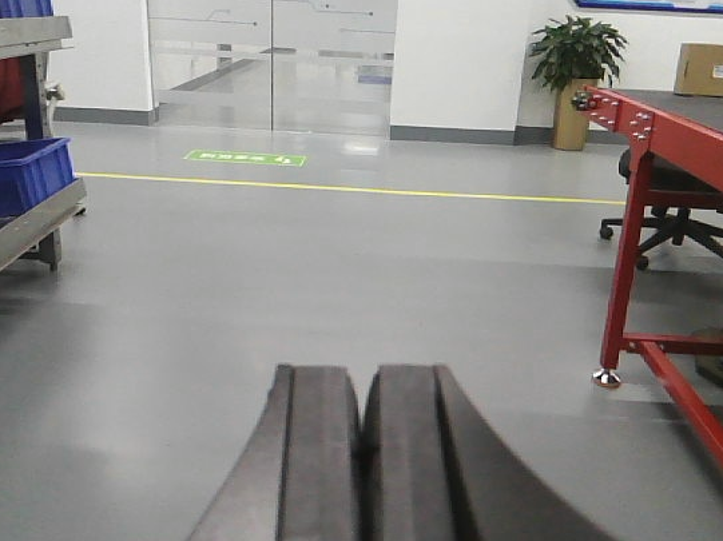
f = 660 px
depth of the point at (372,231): 2.98 metres
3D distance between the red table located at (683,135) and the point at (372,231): 1.65 metres
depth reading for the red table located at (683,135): 1.48 metres
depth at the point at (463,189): 3.67 metres
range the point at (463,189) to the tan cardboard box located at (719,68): 1.81 metres
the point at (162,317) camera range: 2.15 metres
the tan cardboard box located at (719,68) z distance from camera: 1.93 metres
